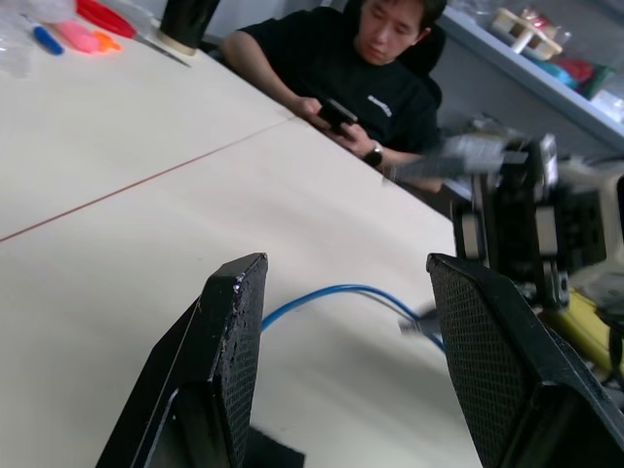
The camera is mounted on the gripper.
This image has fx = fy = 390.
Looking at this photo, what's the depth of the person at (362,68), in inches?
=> 40.1
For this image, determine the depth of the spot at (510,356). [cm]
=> 6.2
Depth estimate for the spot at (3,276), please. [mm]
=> 170
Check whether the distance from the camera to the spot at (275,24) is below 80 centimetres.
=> no
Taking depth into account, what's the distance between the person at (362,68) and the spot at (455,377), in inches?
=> 41.5
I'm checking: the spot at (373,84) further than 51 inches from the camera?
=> no
